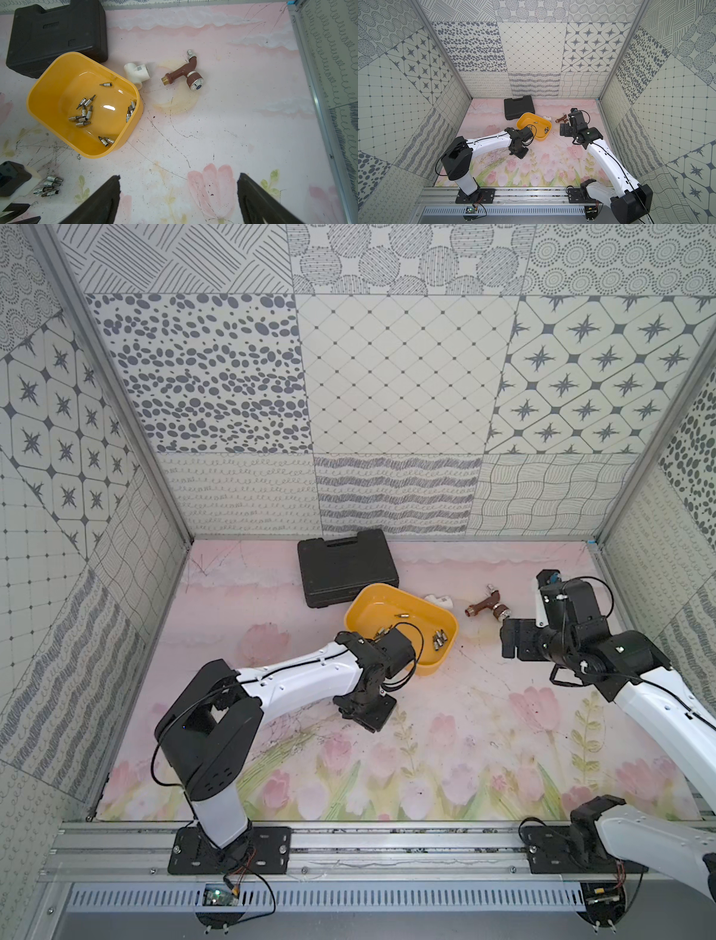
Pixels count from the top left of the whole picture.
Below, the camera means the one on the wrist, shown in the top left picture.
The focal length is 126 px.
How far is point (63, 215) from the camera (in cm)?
27.4
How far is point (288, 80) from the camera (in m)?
0.321
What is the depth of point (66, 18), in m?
0.332
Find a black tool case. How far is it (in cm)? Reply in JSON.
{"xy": [56, 33], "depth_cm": 32.1}
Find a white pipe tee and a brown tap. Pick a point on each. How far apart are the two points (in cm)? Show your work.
White pipe tee: at (137, 74), depth ≈ 31.2 cm
Brown tap: at (184, 72), depth ≈ 32.1 cm
Gap in the image plane ≈ 11.7 cm
Depth gap = 32.1 - 31.2 = 0.9 cm
Total distance = sqrt(gap in the image plane^2 + depth gap^2) = sqrt(11.7^2 + 0.9^2) = 11.7 cm
